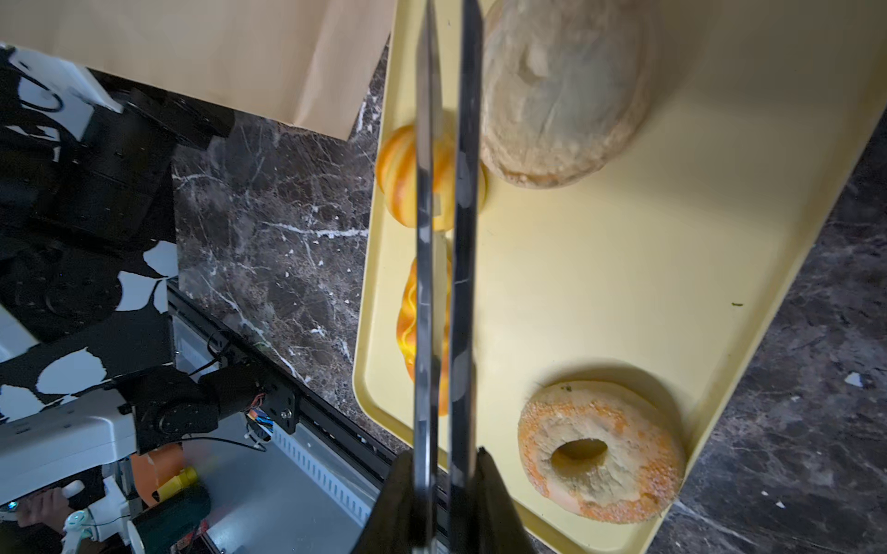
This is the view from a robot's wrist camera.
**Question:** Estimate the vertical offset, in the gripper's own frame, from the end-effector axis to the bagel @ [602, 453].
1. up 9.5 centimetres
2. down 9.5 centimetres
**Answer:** 2

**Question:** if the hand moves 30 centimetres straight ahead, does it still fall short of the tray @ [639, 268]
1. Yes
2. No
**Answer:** 2

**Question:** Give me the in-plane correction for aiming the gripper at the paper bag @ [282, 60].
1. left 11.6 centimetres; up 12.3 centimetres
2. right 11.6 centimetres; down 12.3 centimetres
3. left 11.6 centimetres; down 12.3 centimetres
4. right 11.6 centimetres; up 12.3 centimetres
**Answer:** 1

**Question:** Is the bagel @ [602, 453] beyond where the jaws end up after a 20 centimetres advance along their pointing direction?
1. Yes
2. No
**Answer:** 2

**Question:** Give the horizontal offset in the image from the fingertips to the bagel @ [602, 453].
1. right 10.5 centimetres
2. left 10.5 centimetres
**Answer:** 1

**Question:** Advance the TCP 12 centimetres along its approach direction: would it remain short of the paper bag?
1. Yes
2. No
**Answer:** 1

